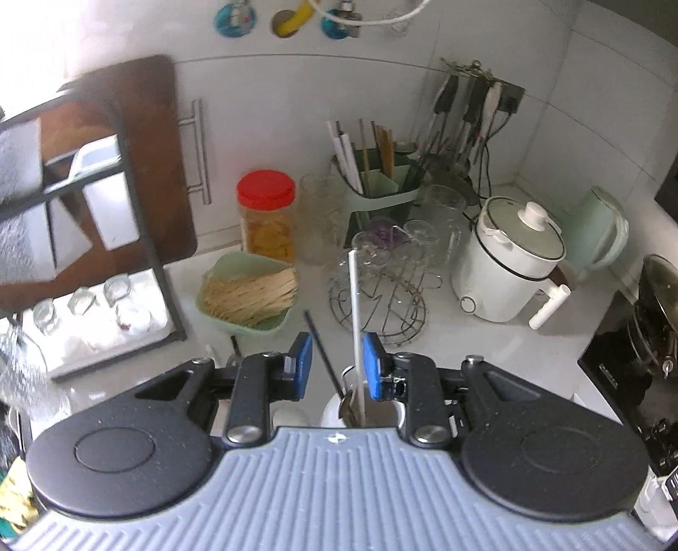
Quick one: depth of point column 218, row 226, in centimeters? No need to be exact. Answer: 55
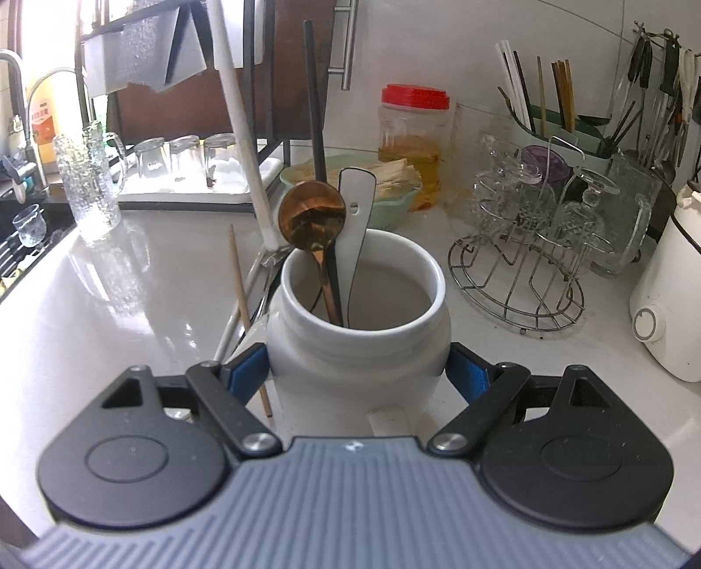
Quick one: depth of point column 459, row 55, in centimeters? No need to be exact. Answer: 38
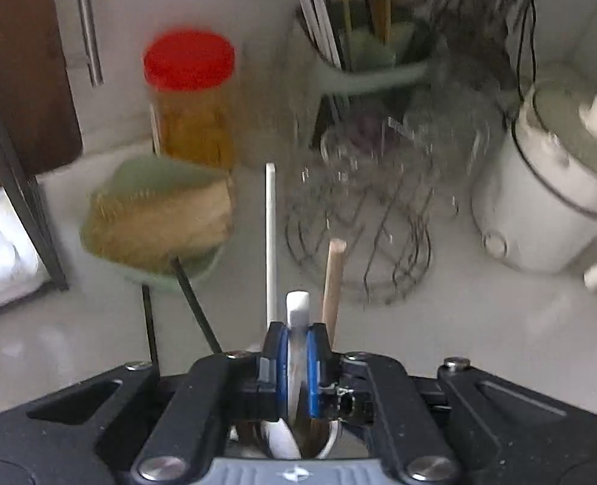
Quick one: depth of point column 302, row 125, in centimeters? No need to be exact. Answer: 49
